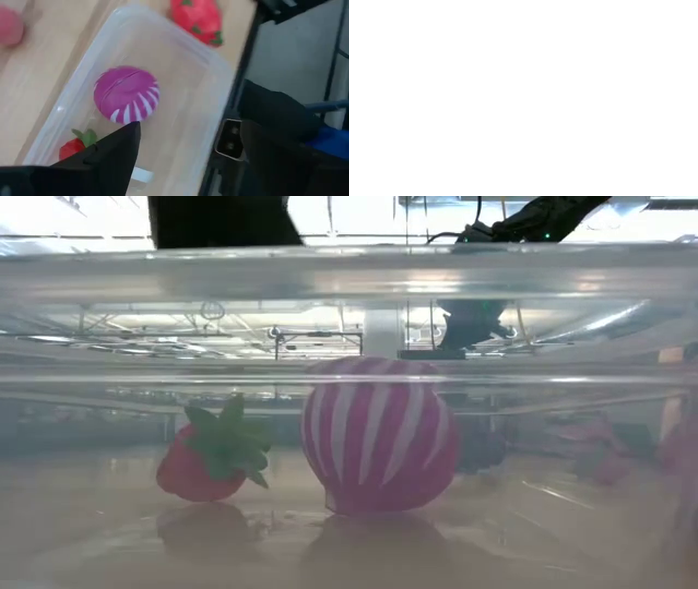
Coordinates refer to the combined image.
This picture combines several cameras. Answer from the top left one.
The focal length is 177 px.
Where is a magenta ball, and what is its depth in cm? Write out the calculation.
Location: (126, 101)
Endpoints: (94, 101), (158, 86)
Span in the image = sqrt((158 - 94)^2 + (101 - 86)^2) = 66 px
Real span ≈ 5.2 cm
Distance from the camera = focal length * real span / span in the image = 177 * 5.2 / 66 = 13.9 cm
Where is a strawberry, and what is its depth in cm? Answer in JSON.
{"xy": [73, 146], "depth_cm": 14.8}
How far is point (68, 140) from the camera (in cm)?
16.0
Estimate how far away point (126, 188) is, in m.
0.085
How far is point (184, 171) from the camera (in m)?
0.204
